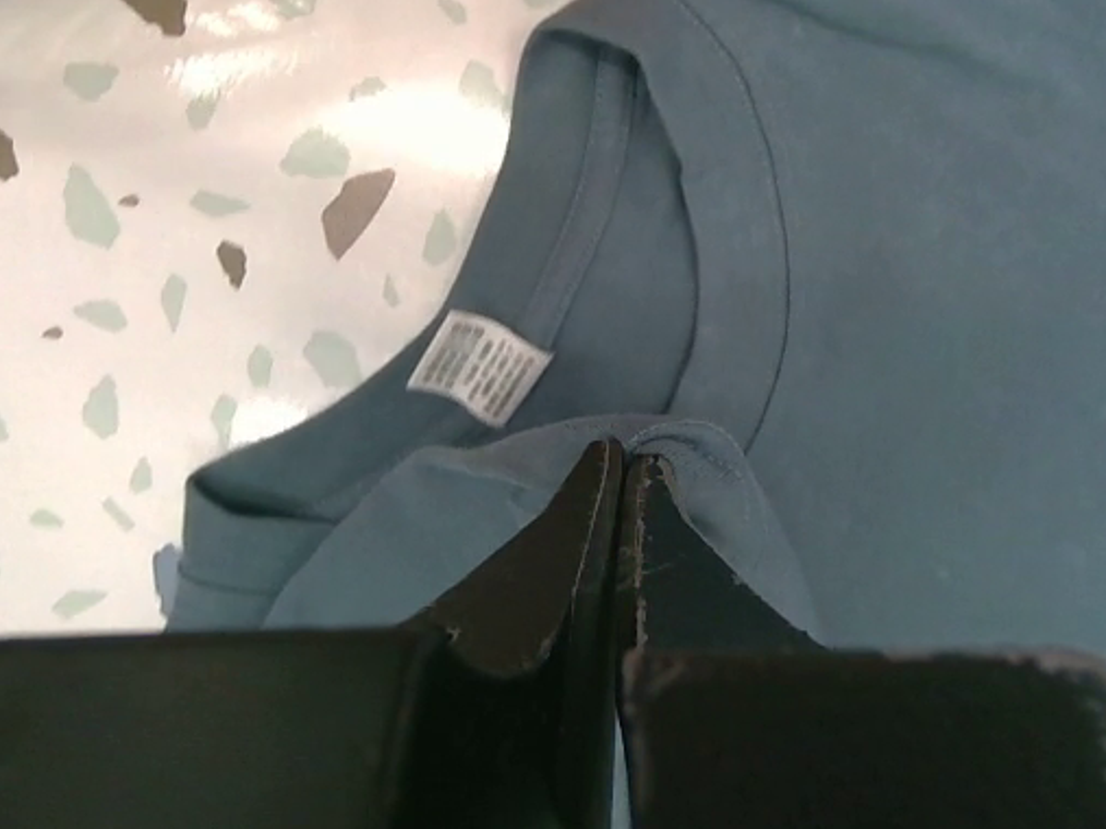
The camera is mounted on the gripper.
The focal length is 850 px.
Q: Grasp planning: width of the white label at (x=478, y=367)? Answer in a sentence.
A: The real-world width of the white label at (x=478, y=367) is close to 2.9 cm.
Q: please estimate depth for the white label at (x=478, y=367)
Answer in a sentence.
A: The camera sees the white label at (x=478, y=367) at a depth of 23.3 cm.
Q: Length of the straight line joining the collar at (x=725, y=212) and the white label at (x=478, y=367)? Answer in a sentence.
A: The real-world distance between the collar at (x=725, y=212) and the white label at (x=478, y=367) is approximately 8.0 cm.
